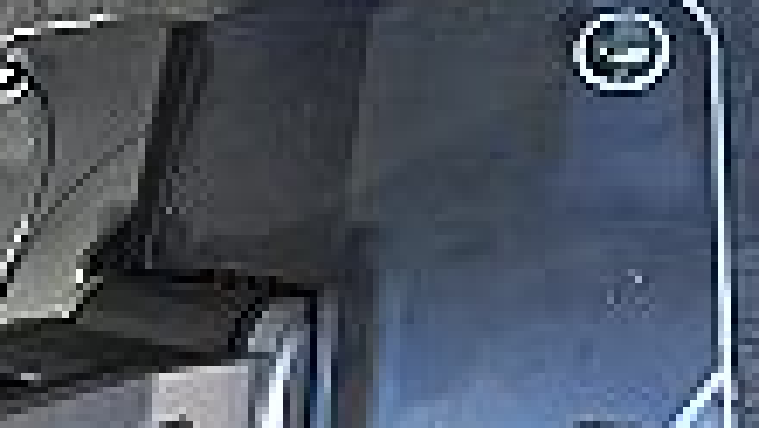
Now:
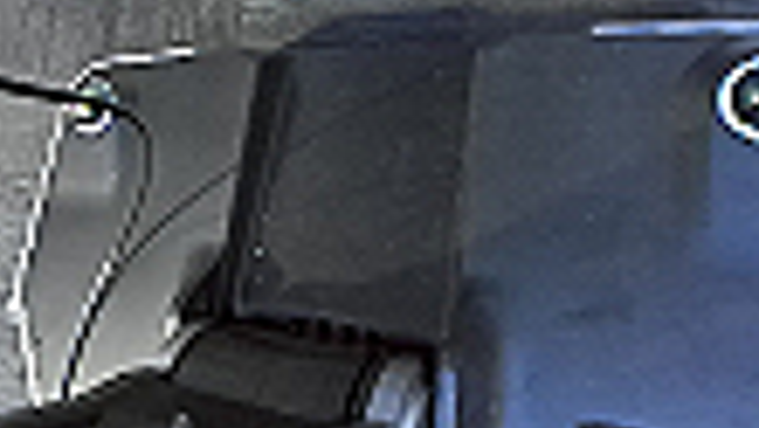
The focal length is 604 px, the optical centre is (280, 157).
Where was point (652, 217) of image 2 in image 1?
[516, 162]
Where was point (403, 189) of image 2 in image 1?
[304, 146]
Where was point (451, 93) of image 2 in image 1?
[351, 54]
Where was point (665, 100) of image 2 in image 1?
[531, 54]
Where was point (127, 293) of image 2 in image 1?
[43, 251]
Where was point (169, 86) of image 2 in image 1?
[85, 52]
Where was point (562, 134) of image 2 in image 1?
[441, 88]
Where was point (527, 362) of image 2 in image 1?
[405, 298]
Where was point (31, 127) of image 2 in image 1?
out of view
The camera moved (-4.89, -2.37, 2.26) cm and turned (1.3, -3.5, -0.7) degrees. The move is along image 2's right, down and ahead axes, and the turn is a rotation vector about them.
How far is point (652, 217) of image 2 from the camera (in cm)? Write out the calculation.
Match in image 1: (516, 162)
Lens distortion: small
With the camera's turn undone = (516, 162) rotated by (-1.3, 3.5, 0.7) degrees = (560, 179)
Disparity in x = 560 - 652 = -92 px
Pixels from centre = 560 - 280 = 280 px
Depth = (focal length * move right - pixels from centre * move ahead) / disparity = (604 * (-4.89) - 280 * 2.26) / (-92) = (-2953.56 - 632.8) / (-92) = -3586.36 / (-92) = 39.0 cm
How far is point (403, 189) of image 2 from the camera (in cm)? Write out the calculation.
Match in image 1: (304, 146)
Lens distortion: small
With the camera's turn undone = (304, 146) rotated by (-1.3, 3.5, 0.7) degrees = (341, 160)
Disparity in x = 341 - 403 = -62 px
Pixels from centre = 341 - 280 = 61 px
Depth = (focal length * move right - pixels from centre * move ahead) / disparity = (604 * (-4.89) - 61 * 2.26) / (-62) = (-2953.56 - 137.86) / (-62) = -3091.42 / (-62) = 49.9 cm
